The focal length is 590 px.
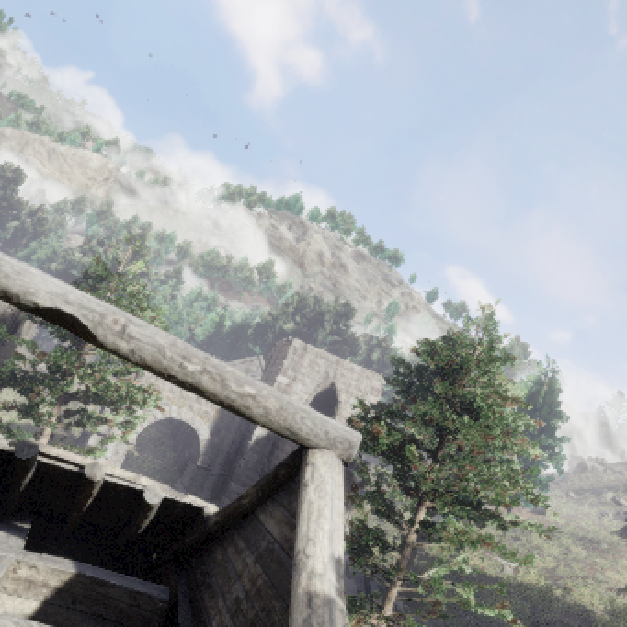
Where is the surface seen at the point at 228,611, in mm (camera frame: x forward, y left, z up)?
(7059, 861, -3265)

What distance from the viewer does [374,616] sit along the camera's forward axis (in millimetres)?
14527

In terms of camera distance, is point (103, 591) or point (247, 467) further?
point (247, 467)

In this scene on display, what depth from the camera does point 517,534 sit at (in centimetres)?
4048

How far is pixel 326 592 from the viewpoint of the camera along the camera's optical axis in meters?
5.25

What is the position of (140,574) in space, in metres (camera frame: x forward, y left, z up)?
(10.68, 2.74, -4.27)

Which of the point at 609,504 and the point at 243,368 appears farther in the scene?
the point at 609,504

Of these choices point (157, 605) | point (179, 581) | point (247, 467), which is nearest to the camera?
point (157, 605)

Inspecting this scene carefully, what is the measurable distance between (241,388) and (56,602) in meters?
3.77

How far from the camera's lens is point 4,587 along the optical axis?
7.96m

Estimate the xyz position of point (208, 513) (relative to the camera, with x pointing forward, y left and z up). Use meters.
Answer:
(9.20, 1.44, -2.88)

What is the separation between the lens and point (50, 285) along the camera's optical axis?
21.7ft

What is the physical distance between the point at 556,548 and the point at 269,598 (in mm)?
37657

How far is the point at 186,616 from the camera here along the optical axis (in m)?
8.16

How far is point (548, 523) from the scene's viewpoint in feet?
160

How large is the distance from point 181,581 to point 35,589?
1905mm

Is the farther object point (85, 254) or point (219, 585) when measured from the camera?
point (85, 254)

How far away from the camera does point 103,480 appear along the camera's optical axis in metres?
9.03

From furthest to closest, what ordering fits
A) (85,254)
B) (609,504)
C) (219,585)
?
(609,504) > (85,254) > (219,585)

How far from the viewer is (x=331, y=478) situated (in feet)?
21.7

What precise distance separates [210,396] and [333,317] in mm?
63155

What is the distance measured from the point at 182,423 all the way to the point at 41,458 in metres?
41.9

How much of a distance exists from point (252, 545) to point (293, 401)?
5.96 feet
